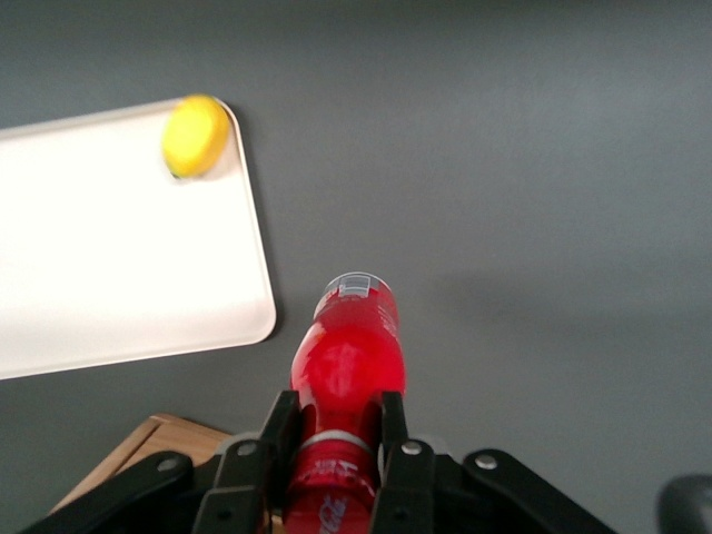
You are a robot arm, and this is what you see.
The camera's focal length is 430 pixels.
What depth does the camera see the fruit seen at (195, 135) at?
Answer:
409 millimetres, roughly.
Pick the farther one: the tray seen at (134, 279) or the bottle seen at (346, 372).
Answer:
The farther one is the tray.
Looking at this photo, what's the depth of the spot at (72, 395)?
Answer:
That's 513 millimetres.
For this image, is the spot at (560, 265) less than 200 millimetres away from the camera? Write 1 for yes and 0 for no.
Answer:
0
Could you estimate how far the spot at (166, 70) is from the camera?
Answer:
445 millimetres, roughly.
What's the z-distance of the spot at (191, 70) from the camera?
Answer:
The spot at (191, 70) sits about 444 millimetres away.
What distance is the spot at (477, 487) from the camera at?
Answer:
The camera is 97 millimetres from the spot at (477, 487).
